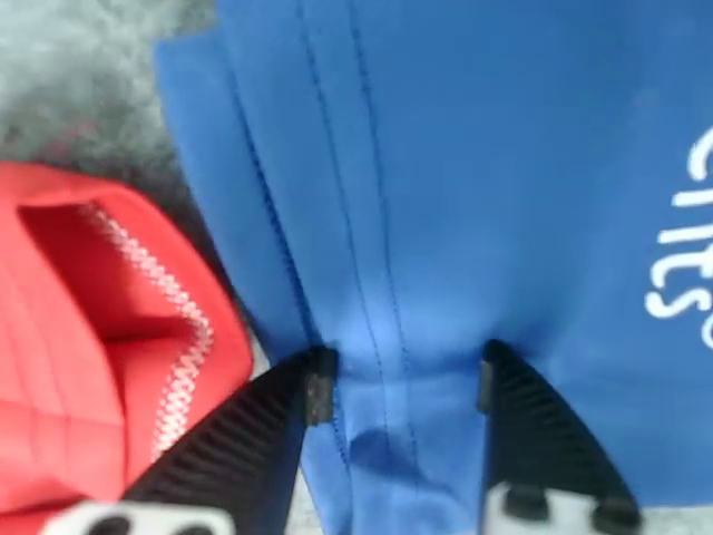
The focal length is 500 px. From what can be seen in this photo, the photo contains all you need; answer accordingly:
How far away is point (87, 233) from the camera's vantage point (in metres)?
0.091

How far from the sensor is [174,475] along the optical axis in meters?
0.085

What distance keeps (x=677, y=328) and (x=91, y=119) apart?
127 mm

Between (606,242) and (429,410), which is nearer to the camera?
(606,242)

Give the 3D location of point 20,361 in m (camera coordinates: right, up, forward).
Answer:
(-0.066, -0.018, 0.099)

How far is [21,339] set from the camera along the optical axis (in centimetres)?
9.5

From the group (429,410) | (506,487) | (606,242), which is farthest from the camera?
(429,410)

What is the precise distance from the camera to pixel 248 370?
110 millimetres

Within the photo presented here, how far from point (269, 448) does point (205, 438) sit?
0.46 inches

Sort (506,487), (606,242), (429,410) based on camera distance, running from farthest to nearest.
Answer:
(429,410), (606,242), (506,487)

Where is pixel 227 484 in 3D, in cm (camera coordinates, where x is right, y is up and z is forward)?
(-2.1, -3.6, 8.5)

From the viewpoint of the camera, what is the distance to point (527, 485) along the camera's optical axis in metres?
0.081

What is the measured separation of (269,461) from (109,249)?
0.159 feet

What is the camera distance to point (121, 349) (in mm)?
104

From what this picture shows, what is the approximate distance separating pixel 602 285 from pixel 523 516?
0.186 ft

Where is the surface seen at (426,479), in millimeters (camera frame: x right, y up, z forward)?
(20, -58, 138)

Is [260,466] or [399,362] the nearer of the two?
[260,466]

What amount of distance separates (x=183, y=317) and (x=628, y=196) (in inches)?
3.64

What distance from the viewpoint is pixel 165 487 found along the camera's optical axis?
83mm

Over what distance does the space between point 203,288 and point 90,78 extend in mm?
40

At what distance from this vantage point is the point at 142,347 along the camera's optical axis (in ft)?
0.347

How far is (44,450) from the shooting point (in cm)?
11.0
